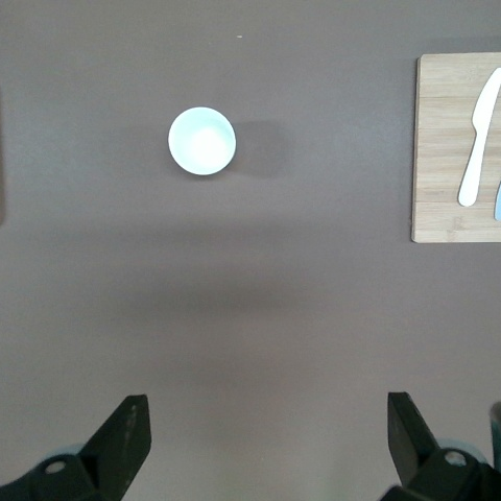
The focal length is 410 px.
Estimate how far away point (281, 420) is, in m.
0.609
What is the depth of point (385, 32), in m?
0.509
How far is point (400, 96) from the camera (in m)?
0.523
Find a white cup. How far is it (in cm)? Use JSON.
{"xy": [203, 141], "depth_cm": 50.4}
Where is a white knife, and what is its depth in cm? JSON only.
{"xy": [485, 103], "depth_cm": 50.8}
